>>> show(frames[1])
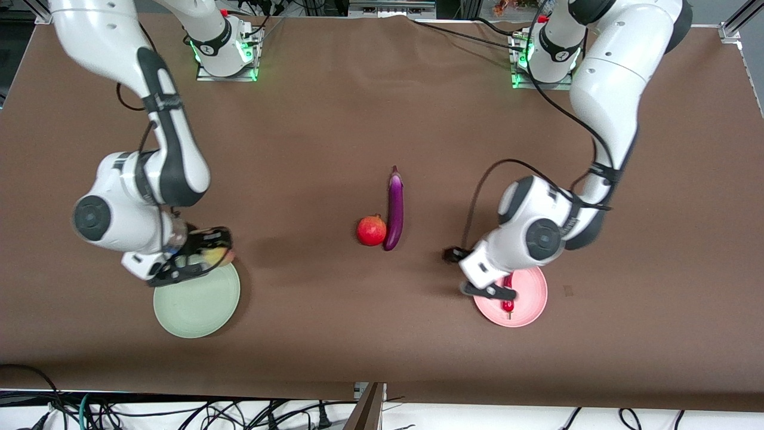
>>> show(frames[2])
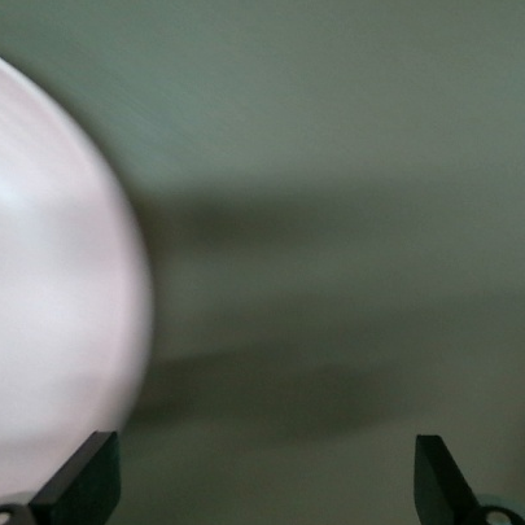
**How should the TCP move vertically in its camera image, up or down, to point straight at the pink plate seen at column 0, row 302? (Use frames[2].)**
up

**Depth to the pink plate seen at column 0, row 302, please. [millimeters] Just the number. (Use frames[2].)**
197

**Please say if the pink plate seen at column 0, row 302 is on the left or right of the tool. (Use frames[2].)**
left

